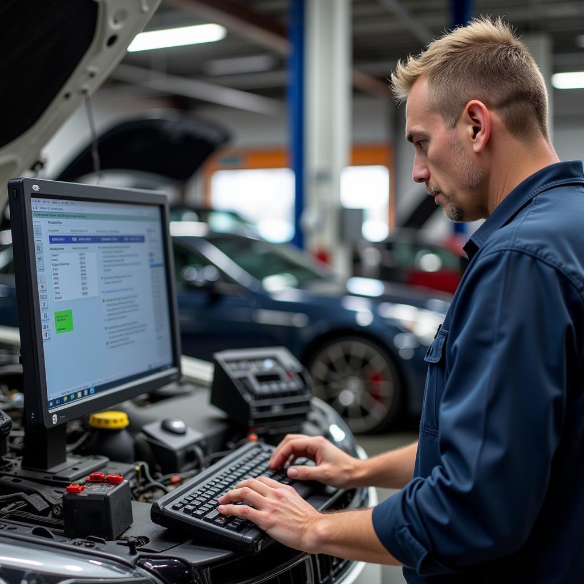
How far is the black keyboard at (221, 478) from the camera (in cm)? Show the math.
Edge pixels: (151, 519), (335, 489)
Real size ≈ 32.6 cm
Apparent size = √((335 - 151)² + (519 - 489)²) = 186 px
Focal length ≈ 730 px
Depth = focal length × real size / apparent size = 730 × 32.6 / 186 = 127.9 cm
